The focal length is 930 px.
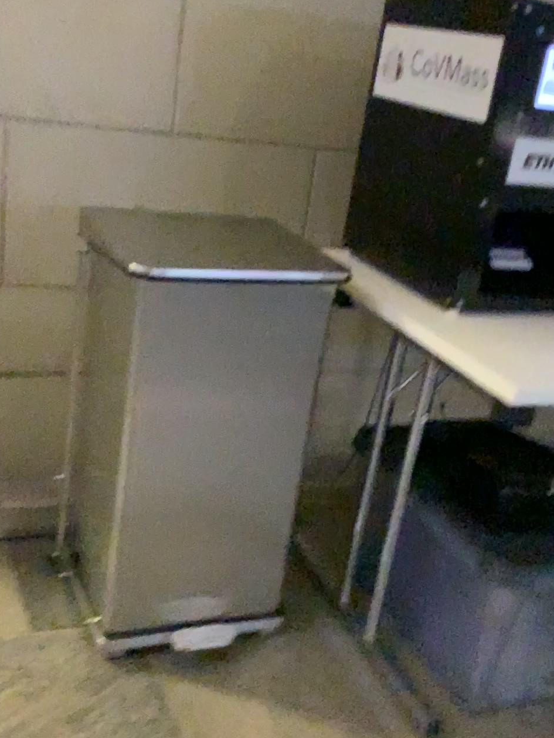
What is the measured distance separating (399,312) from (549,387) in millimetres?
308

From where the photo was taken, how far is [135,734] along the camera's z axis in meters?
1.57

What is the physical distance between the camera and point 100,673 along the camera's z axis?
5.55ft

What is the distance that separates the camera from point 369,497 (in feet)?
6.48

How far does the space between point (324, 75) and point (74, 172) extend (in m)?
0.65

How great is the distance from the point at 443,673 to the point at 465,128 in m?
0.99

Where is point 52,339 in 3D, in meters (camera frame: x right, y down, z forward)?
(-0.55, -0.07, 2.27)

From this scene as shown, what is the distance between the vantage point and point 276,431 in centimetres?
169

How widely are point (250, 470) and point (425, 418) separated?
581 mm

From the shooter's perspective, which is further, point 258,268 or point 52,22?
point 52,22

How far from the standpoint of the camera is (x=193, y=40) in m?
2.12

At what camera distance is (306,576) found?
215cm

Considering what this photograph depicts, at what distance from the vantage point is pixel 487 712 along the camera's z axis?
5.78 feet

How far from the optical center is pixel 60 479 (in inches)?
85.8

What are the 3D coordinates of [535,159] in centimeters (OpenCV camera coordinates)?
(43, -35, 158)

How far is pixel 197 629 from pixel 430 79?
111cm

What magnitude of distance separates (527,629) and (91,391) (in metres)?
0.98

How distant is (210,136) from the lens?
2.22 m

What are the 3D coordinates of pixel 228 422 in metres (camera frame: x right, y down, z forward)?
(-0.09, 0.09, 1.62)
